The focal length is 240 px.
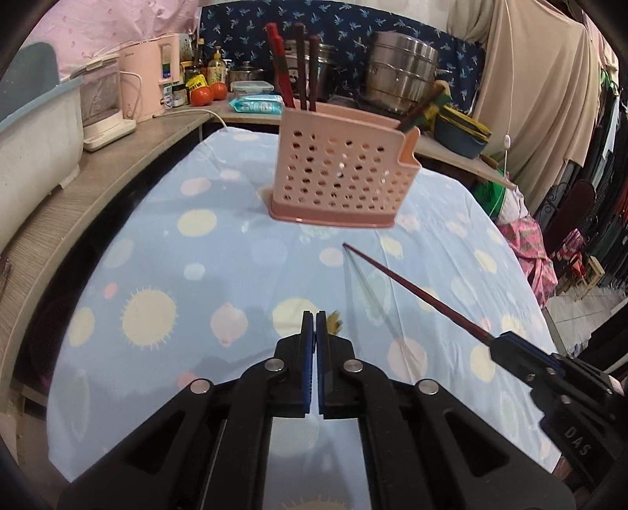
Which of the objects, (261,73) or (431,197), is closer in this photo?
(431,197)

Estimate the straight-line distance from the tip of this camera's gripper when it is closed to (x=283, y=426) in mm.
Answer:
104

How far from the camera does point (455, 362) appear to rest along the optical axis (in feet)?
0.687

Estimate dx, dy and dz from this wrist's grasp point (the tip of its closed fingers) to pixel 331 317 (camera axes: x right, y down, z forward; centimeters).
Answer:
(1.7, 2.6, 9.9)

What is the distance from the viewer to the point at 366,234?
325 millimetres

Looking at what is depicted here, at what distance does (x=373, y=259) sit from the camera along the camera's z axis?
293 millimetres

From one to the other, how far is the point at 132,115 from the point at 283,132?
1.799 ft

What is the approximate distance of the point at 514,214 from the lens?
781 mm

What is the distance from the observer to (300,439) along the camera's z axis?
0.146 metres

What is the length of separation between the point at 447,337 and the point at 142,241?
1.249 ft

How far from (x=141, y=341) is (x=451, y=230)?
0.477 meters

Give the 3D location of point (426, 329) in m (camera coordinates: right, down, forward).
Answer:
(0.121, 0.082, 0.234)

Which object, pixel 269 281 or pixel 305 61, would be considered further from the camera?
pixel 269 281

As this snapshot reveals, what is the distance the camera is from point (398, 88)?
667 mm

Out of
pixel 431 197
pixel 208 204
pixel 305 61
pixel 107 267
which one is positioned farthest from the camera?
pixel 431 197

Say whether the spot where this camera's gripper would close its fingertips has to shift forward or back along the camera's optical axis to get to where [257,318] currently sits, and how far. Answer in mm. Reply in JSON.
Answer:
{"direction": "forward", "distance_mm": 84}

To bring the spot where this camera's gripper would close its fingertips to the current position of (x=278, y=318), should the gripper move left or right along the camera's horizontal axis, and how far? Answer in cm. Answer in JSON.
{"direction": "left", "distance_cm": 3.4}

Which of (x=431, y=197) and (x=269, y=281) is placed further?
(x=431, y=197)

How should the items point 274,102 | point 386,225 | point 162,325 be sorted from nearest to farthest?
1. point 162,325
2. point 386,225
3. point 274,102

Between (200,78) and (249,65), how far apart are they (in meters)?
0.260

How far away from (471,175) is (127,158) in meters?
1.065

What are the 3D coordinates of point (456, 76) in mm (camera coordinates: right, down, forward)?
(699, -877, 788)

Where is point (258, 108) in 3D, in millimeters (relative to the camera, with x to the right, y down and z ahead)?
(-168, -432, 608)

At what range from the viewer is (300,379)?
75 mm

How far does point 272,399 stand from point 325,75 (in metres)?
1.017

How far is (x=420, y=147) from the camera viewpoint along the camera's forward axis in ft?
2.122

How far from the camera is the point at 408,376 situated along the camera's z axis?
196 mm
